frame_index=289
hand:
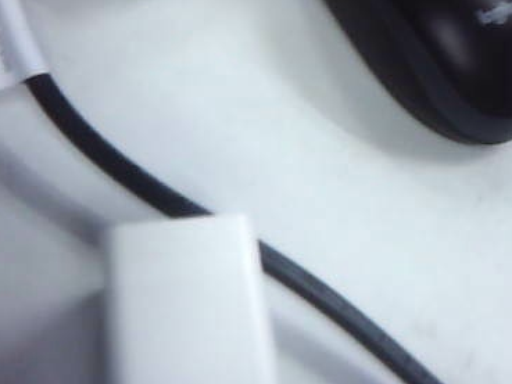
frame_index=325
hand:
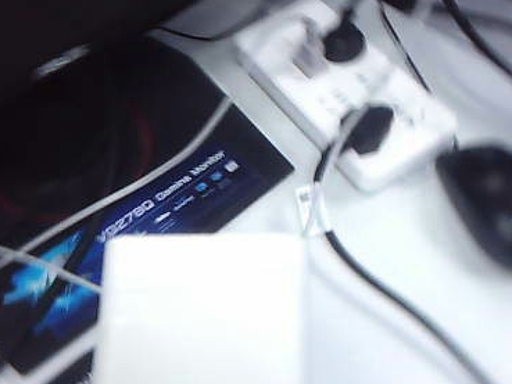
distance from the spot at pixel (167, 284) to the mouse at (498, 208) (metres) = 0.373
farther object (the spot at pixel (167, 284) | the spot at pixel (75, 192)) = spot at pixel (75, 192)
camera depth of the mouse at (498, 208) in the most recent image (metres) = 0.419
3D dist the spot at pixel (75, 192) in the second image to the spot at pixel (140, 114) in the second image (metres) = 0.085
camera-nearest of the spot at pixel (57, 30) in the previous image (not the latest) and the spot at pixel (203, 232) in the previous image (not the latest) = spot at pixel (203, 232) in the previous image (not the latest)
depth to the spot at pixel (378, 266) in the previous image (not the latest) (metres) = 0.179
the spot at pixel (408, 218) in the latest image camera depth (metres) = 0.457
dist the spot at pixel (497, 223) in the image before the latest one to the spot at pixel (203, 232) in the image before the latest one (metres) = 0.109
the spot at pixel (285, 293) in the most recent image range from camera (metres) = 0.088
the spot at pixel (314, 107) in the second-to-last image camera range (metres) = 0.197
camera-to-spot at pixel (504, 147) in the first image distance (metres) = 0.205
